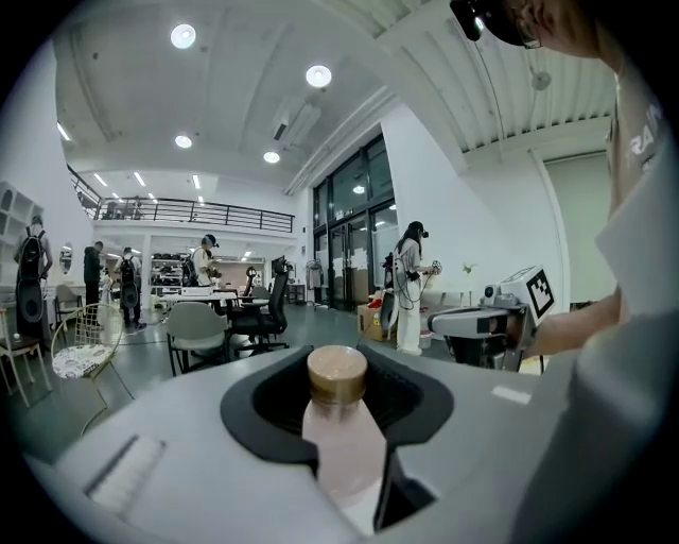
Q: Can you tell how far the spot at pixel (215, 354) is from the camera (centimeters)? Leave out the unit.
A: 143.6
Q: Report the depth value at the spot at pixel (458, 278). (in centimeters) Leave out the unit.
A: 194.3
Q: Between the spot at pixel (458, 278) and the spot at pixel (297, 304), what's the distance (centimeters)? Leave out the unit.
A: 482.9
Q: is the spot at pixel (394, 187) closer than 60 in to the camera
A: no
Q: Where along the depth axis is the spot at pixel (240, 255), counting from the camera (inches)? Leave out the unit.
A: 222.6
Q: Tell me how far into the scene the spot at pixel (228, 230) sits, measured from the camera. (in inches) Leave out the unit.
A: 178.4
